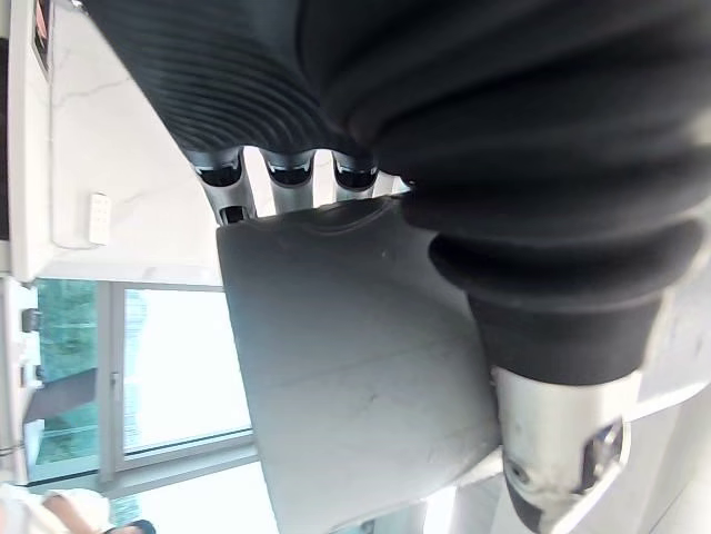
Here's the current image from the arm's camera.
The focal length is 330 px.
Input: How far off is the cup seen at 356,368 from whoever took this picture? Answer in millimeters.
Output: 79 mm.
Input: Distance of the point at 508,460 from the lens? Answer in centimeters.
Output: 8.3 cm.
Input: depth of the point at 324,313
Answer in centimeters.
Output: 8.2 cm.
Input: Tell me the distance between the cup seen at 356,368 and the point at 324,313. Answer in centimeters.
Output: 1.5 cm.
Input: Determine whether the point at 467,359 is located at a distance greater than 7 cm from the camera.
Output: Yes.
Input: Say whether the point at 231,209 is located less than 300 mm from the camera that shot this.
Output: Yes.
